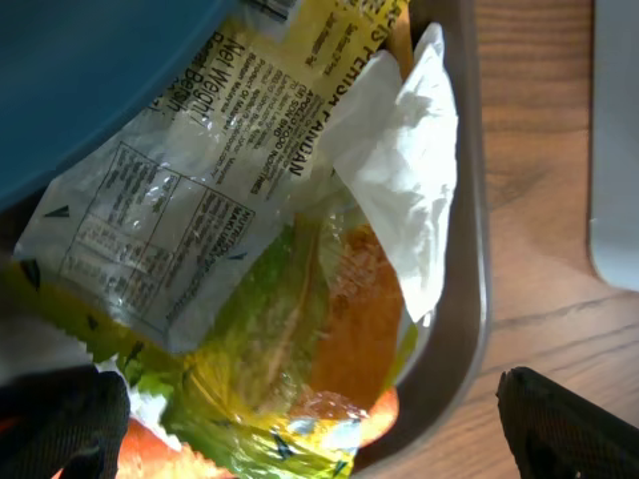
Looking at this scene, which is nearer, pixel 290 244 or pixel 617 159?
pixel 290 244

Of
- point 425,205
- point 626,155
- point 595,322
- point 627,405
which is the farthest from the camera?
point 627,405

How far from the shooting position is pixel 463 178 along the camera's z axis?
0.462 feet

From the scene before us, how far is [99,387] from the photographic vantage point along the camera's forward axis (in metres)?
0.083

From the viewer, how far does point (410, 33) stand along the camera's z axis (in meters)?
0.132

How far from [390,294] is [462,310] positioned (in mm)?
68

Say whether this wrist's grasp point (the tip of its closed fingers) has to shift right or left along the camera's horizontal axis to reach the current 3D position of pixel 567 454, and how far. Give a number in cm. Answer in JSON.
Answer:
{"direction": "right", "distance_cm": 4.3}

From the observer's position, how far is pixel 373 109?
11.0 cm

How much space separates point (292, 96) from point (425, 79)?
4.1cm

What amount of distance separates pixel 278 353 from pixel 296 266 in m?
0.020

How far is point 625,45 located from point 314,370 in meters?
0.167

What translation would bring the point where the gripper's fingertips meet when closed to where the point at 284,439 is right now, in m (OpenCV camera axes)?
(-0.006, 0.010, 0.000)

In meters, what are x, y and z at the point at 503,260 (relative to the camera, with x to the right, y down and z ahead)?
(0.074, 0.008, 0.175)

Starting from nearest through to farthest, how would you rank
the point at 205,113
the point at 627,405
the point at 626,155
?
the point at 205,113, the point at 626,155, the point at 627,405

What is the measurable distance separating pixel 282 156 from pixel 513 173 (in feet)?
0.355

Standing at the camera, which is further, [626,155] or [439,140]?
[626,155]

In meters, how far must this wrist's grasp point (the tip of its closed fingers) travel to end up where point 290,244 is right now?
0.034

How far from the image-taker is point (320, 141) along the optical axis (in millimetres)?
103

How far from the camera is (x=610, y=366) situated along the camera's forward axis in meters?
0.216

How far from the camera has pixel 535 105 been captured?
167 mm

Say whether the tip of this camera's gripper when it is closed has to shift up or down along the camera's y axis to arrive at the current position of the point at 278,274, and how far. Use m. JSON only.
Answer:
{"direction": "up", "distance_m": 0.026}

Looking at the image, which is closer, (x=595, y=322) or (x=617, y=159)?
(x=617, y=159)

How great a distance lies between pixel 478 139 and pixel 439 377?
3.37 inches

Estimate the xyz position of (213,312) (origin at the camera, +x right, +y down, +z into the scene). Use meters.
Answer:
(-0.025, 0.017, 0.101)

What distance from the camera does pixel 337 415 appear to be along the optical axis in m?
0.093

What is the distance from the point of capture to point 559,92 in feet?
0.558

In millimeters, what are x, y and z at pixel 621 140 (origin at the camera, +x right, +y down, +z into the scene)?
(119, -39, 170)
